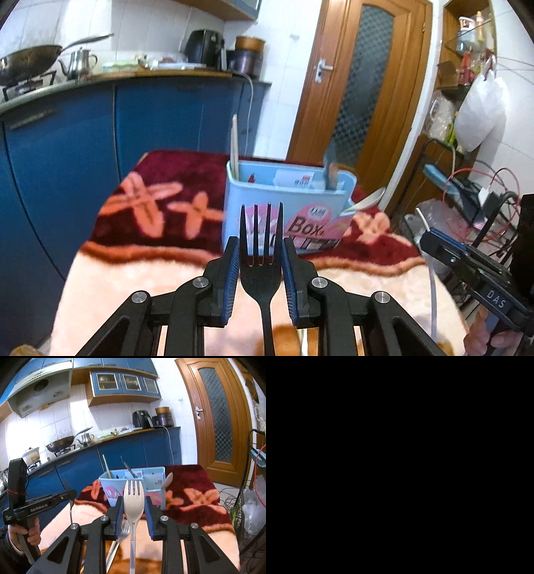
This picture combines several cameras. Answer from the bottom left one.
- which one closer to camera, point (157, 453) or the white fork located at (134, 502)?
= white fork located at (134, 502)
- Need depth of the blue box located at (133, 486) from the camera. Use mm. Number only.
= 147
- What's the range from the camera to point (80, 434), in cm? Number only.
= 106.9
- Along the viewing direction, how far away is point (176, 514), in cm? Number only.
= 23.3
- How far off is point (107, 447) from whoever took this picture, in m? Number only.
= 0.828
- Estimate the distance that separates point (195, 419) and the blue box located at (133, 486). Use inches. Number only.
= 54.8
